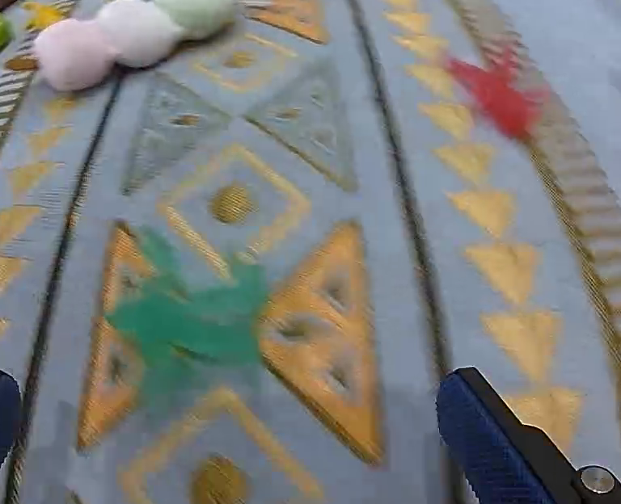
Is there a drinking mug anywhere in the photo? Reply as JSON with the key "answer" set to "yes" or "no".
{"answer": "no"}
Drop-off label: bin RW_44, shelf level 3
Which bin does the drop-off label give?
The label gives bin RW_44.
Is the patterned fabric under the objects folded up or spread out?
The patterned fabric is spread out flat.
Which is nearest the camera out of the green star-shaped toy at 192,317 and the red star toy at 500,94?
The green star-shaped toy.
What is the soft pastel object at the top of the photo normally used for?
It looks like a soft toy, which is normally used for playing or cuddling.
